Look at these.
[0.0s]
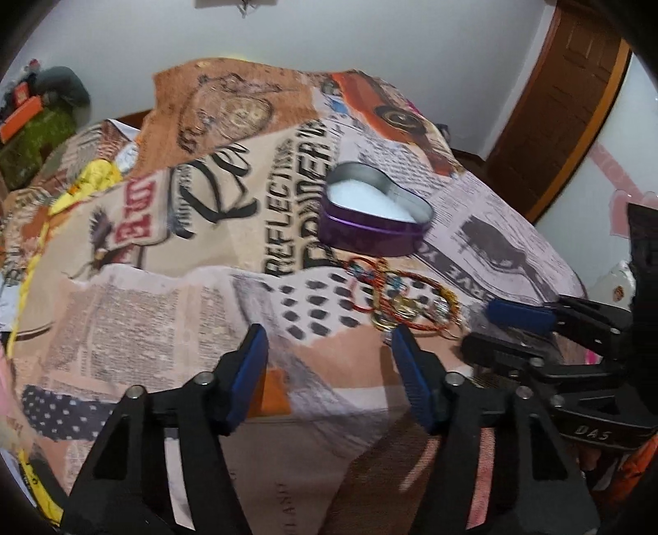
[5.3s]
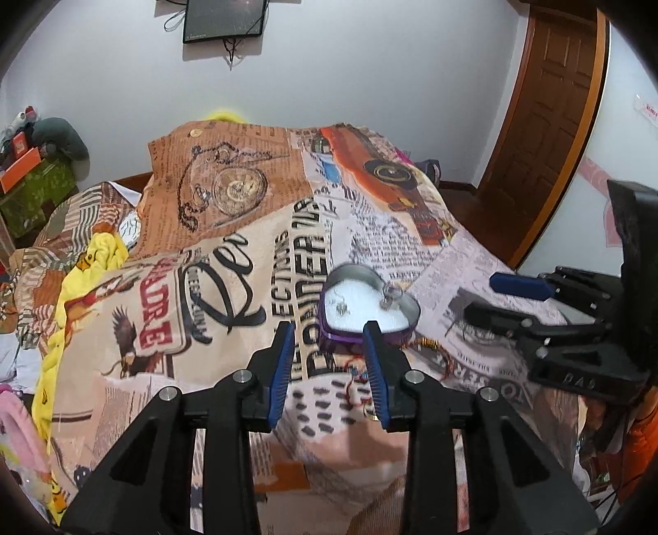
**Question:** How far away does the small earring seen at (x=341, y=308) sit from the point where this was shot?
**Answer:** 23.7 cm

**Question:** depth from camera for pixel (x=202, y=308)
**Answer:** 24.5 cm

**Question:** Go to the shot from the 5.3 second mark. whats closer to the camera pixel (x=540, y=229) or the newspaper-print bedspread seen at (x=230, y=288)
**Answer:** The newspaper-print bedspread seen at (x=230, y=288)

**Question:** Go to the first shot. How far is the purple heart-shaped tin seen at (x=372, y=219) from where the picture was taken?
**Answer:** 16.9 cm

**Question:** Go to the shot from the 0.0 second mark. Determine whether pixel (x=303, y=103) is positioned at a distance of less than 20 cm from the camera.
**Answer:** No

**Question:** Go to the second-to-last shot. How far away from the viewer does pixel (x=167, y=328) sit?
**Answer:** 12.3 cm

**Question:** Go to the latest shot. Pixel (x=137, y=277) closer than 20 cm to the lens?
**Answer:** No

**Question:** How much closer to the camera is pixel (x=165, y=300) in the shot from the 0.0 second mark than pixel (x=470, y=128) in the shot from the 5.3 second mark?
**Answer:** 143.2 cm

